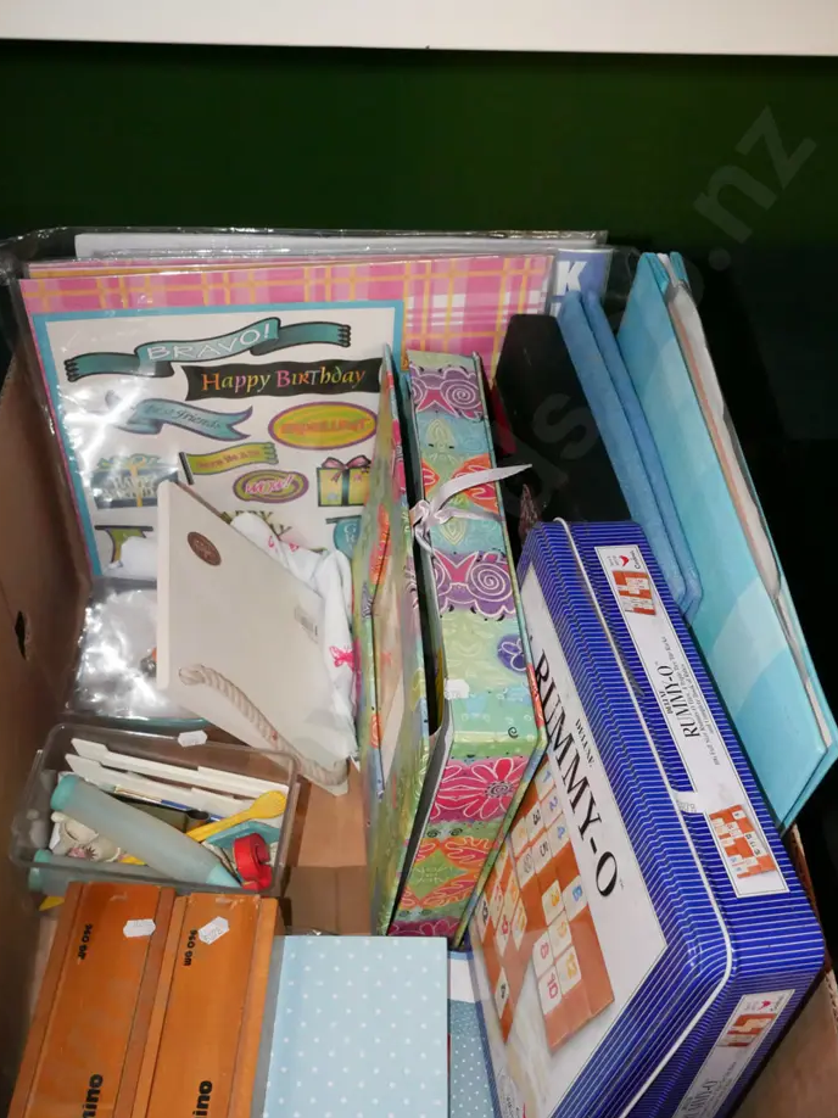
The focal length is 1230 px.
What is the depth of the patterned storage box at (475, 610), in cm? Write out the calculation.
Endpoints: (472, 357), (453, 940)
True span ≈ 35.8 cm
Span in pixels = √((472 - 453)² + (940 - 357)²) = 583 px
Depth = focal length · true span / span in pixels = 1230 · 35.8 / 583 = 75.5 cm
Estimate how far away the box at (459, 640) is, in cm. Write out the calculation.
Endpoints: (471, 354), (456, 938)
True span ≈ 35.8 cm
Span in pixels = √((471 - 456)² + (938 - 354)²) = 584 px
Depth = focal length · true span / span in pixels = 1230 · 35.8 / 584 = 75.4 cm
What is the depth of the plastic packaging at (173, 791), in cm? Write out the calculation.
Endpoints: (22, 801), (290, 837)
True span ≈ 17.3 cm
Span in pixels = √((290 - 22)² + (837 - 801)²) = 270 px
Depth = focal length · true span / span in pixels = 1230 · 17.3 / 270 = 78.8 cm
